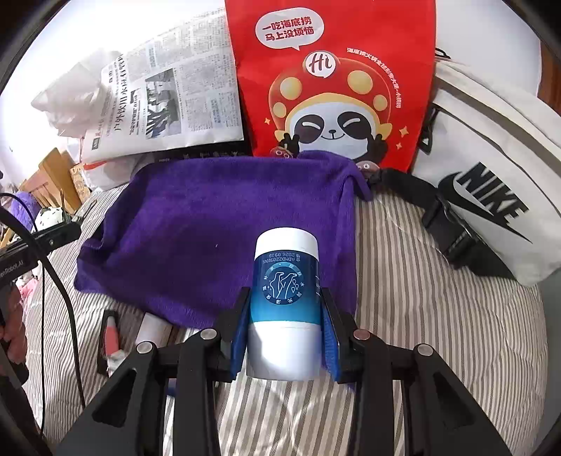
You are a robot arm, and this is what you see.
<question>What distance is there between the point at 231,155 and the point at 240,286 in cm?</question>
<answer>21.3 cm</answer>
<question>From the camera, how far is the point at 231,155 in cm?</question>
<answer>About 31.1 cm.</answer>
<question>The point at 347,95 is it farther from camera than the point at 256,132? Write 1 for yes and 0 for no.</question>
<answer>0</answer>
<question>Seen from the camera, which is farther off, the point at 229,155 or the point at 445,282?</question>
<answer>the point at 229,155</answer>
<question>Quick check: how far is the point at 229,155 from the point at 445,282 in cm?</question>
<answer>Roughly 33.6 cm in a straight line.</answer>
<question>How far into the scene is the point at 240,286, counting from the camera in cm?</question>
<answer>It's roughly 19.4 cm from the lens.</answer>
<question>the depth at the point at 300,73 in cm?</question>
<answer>The depth is 18.9 cm.</answer>
